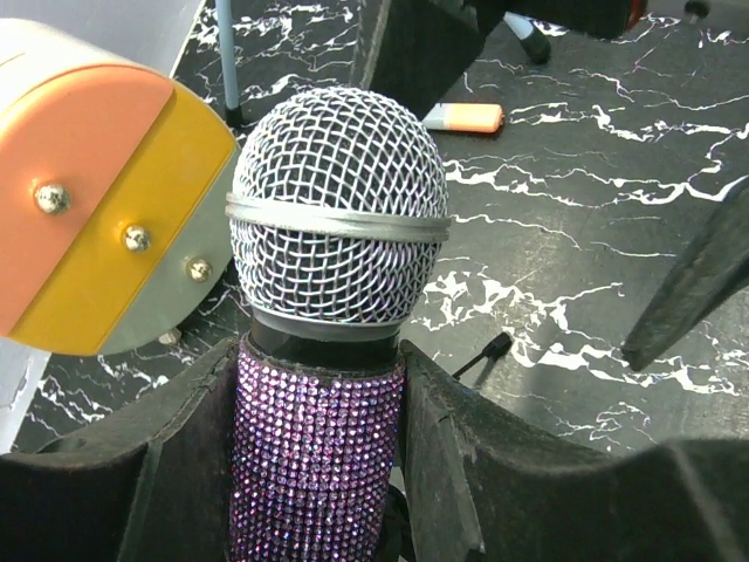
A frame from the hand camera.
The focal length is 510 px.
gripper to the small orange-and-white stick: go left or go right?

right

How far would my fingertips travel in a straight line to get to the silver-headed microphone in centimetres? Digits only.

5.8

What's the remaining forward stroke to the small orange-and-white stick in centimetres? Digits only.

30.6

